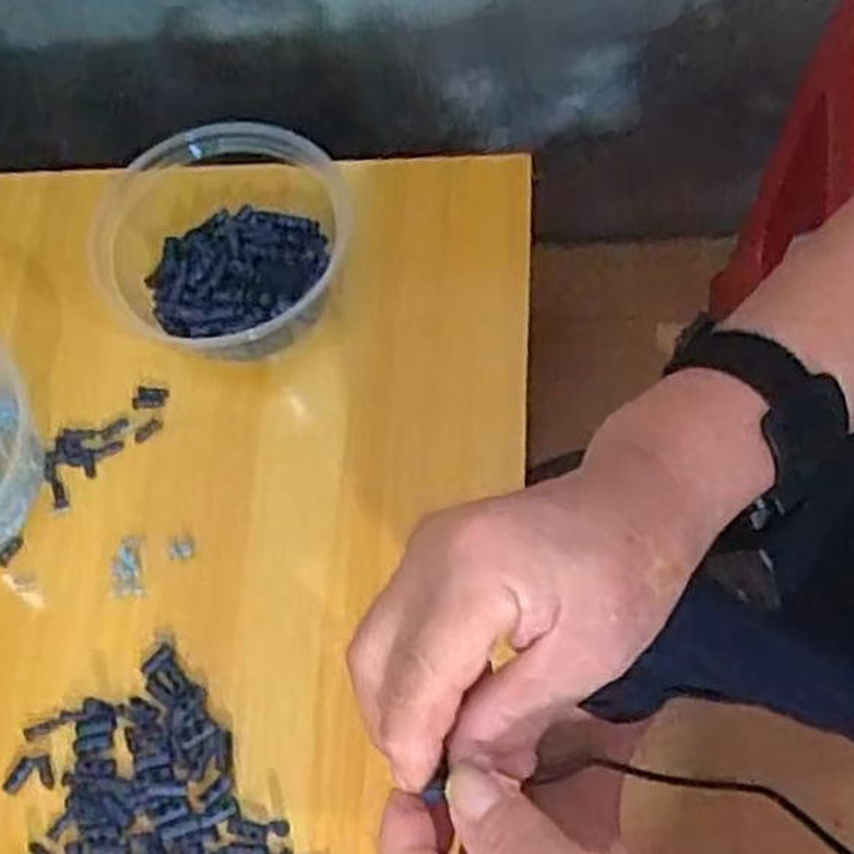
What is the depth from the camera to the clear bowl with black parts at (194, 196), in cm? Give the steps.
Edges: (92, 240), (350, 240)
True size parallel to the image plane ≈ 13.9 cm
Size in pixels = 350 − 92 = 258 px
Focal length ≈ 1000 px
Depth = focal length × true size ÷ size in pixels = 1000 × 13.9 ÷ 258 = 53.9 cm
